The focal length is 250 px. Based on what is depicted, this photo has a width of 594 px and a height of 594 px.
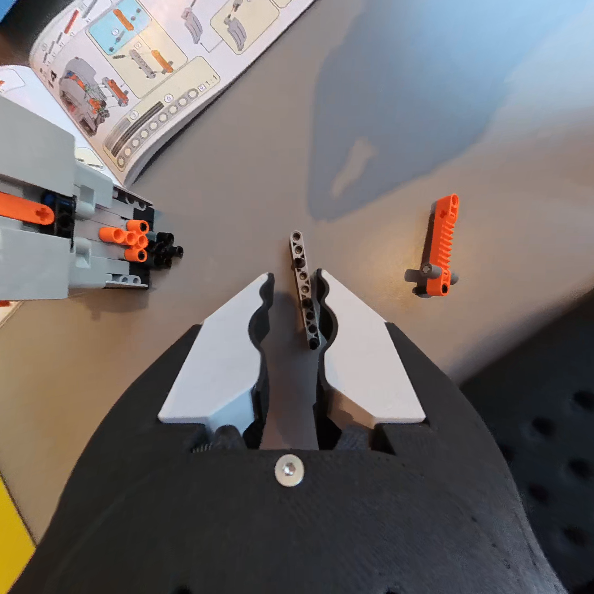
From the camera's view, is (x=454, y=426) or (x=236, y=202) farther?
(x=236, y=202)

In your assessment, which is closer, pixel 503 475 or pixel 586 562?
pixel 503 475

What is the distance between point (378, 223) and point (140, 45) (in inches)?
7.83

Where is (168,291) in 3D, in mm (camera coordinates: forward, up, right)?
(171, 4, -88)

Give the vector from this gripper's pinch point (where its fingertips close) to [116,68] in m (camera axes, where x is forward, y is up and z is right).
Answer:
(0.014, 0.139, -0.121)

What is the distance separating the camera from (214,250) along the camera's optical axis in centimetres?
16.6

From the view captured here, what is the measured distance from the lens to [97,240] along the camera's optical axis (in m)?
0.126

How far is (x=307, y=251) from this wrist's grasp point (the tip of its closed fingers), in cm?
1.6

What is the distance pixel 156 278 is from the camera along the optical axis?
0.173 m

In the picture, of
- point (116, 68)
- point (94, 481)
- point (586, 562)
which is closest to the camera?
point (94, 481)

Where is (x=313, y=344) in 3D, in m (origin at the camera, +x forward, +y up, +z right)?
(0.151, -0.029, 0.010)

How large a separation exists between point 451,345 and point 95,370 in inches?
9.42

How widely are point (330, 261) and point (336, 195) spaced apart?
0.041m

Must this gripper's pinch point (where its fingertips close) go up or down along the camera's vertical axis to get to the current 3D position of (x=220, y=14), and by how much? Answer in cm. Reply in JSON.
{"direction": "up", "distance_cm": 16.9}

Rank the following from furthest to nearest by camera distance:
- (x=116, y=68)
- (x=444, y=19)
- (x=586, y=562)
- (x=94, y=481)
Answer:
1. (x=116, y=68)
2. (x=444, y=19)
3. (x=586, y=562)
4. (x=94, y=481)

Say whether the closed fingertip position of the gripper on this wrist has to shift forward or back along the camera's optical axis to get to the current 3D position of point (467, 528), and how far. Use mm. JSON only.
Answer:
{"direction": "back", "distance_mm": 110}

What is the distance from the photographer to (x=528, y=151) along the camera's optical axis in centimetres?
13.6

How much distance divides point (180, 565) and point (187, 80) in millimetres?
227

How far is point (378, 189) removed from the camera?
0.490ft

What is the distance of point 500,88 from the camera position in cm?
13.8

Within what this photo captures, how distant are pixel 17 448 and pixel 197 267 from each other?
202mm

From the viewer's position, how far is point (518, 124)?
0.449 feet

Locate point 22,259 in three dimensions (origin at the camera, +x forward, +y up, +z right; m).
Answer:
(0.085, 0.013, -0.094)

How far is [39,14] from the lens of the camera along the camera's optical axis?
18.6 cm

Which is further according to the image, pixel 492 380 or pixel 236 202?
pixel 236 202

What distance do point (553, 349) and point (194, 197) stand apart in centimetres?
22.0

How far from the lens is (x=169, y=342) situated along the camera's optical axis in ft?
0.562
